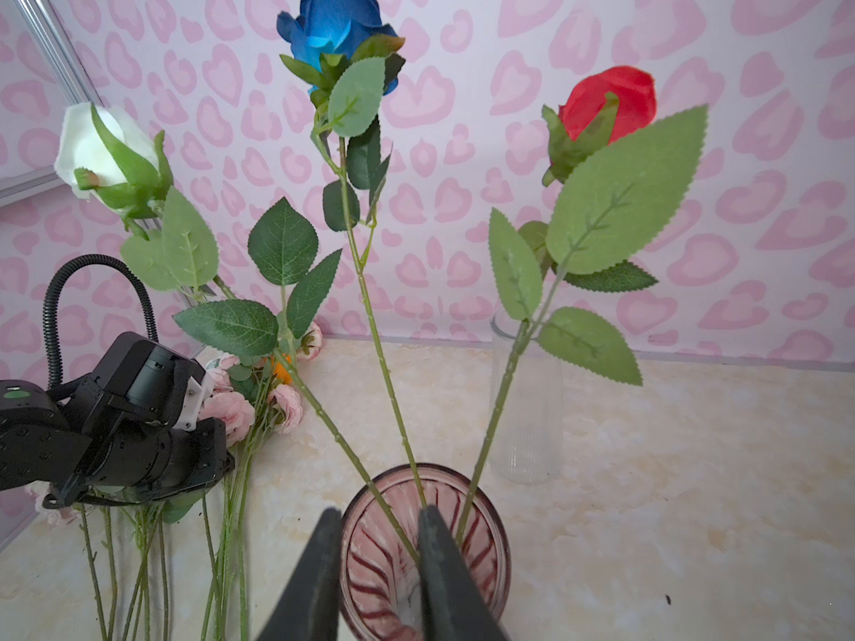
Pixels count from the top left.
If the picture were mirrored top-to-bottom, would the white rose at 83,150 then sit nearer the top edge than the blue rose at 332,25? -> yes
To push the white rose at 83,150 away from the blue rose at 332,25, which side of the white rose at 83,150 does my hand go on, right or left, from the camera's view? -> right
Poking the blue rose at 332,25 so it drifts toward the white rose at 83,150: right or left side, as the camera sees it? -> right
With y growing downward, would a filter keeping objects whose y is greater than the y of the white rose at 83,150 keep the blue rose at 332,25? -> no
